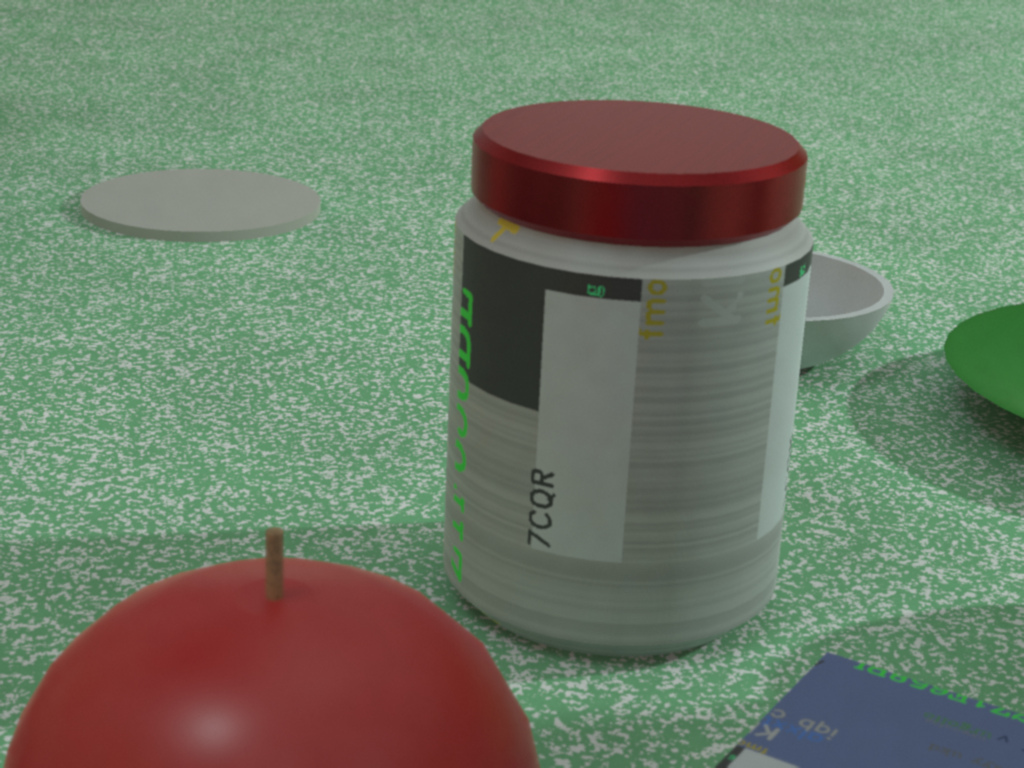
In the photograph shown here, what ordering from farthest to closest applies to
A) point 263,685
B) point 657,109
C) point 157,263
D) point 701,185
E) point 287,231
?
point 287,231, point 157,263, point 657,109, point 701,185, point 263,685

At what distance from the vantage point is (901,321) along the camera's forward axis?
61.2cm

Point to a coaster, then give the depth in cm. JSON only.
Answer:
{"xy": [200, 205], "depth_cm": 69.2}

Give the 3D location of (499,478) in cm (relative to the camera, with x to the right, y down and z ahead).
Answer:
(-0.3, 2.0, 37.9)

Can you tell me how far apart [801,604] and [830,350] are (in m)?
0.15

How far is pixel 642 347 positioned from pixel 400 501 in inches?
4.75

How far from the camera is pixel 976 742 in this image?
300 mm

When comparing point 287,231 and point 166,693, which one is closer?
point 166,693

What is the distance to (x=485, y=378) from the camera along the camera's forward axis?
1.232ft

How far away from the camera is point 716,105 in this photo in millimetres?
927

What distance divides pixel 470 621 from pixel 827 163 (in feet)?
1.55

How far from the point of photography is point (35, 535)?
1.413 ft

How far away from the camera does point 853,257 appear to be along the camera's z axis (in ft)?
2.23

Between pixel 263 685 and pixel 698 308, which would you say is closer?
pixel 263 685

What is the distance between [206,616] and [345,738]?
0.03m

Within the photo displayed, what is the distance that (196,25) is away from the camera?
42.26 inches

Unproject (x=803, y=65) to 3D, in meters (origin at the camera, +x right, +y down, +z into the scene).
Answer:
(0.169, -0.185, 1.042)

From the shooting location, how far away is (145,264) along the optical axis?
633mm
